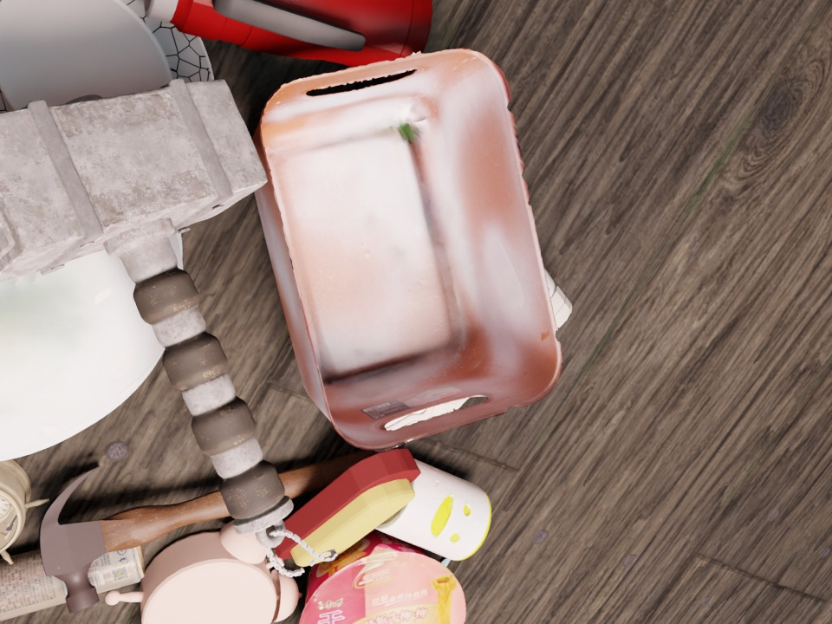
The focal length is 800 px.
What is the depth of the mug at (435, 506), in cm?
82.6
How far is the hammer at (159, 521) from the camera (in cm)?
74.9
